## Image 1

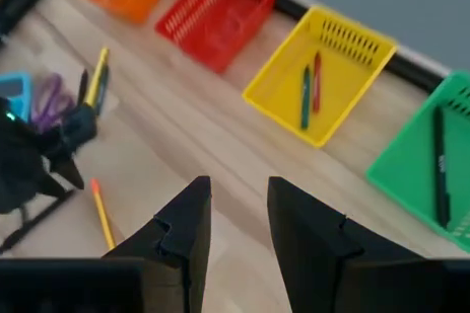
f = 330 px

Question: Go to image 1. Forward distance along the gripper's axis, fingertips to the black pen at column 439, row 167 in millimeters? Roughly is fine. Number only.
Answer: 232

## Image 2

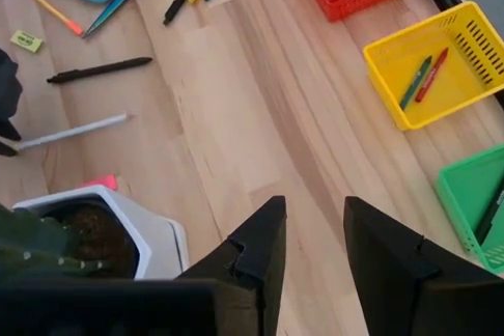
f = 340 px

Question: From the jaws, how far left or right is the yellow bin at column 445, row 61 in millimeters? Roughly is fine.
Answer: right by 198

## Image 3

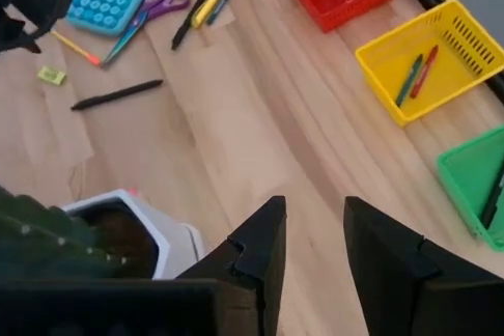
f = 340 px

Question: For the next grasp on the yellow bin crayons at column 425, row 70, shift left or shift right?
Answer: right

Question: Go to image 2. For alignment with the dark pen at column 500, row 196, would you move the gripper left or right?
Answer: right

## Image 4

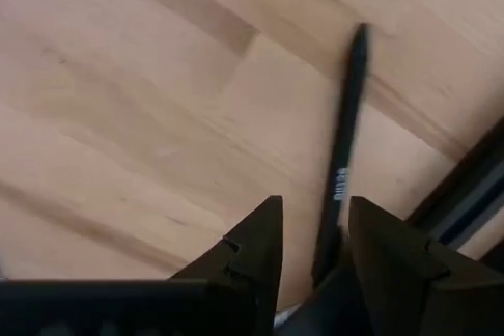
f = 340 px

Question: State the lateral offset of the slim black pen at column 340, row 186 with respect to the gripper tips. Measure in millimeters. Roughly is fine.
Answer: right by 16

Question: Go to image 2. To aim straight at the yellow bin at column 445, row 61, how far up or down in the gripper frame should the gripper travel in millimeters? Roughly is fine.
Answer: up by 12

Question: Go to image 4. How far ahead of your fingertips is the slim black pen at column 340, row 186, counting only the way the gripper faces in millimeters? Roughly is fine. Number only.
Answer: 57

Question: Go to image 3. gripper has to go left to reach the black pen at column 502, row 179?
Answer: no

